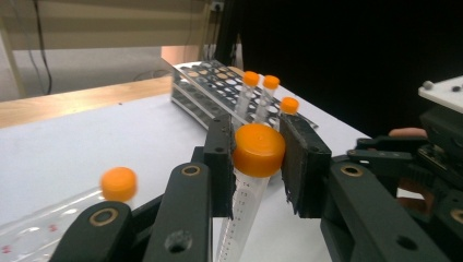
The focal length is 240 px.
teleop here, will the orange screw cap seen at 259,150 fit between the pads at 2 inches open? Write 1 for yes and 0 for no.
1
